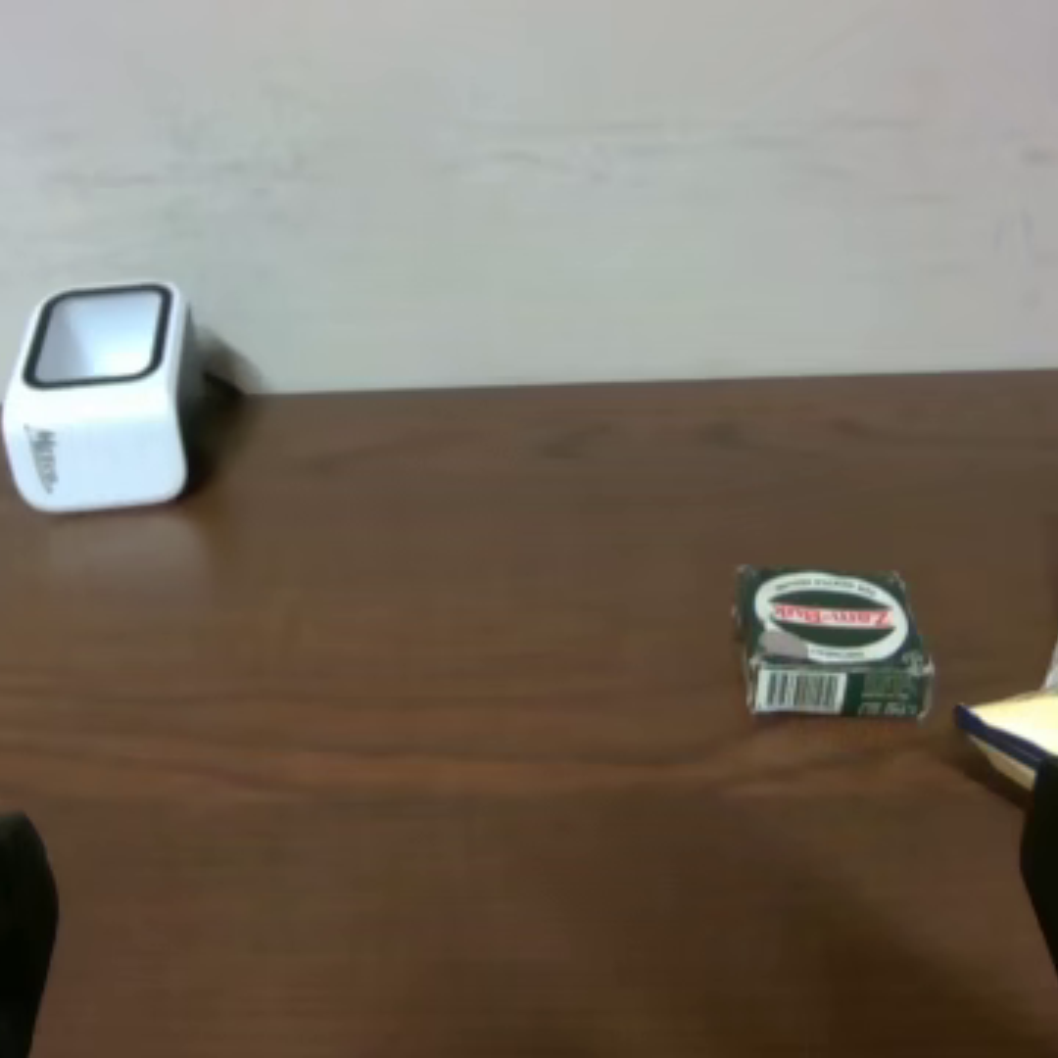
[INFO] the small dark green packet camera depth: 13 inches
